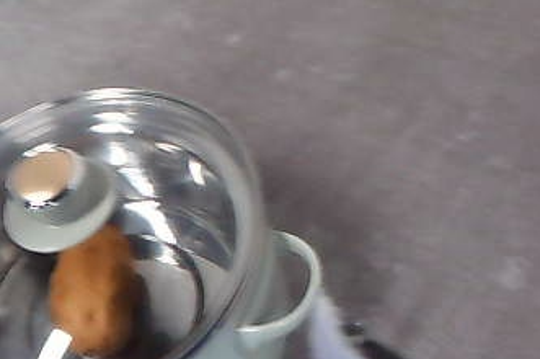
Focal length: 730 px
Compared with the jaws, the potato at column 97, row 289 is off to the left.
